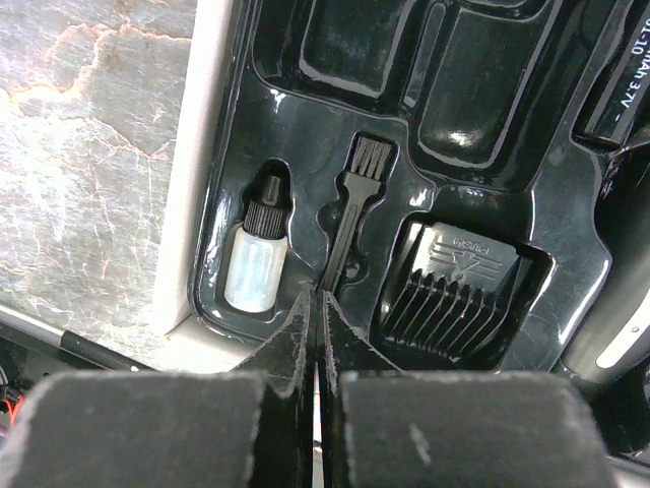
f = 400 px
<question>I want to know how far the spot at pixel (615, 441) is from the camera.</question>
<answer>About 0.031 metres.</answer>
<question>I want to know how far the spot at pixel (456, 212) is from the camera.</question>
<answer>About 0.139 metres.</answer>
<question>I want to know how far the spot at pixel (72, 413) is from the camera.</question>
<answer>About 0.032 metres.</answer>
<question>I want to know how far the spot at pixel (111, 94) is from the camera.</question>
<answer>About 0.193 metres.</answer>
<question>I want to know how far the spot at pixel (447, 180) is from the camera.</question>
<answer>About 0.136 metres.</answer>
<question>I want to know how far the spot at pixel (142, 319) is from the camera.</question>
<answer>About 0.230 metres.</answer>
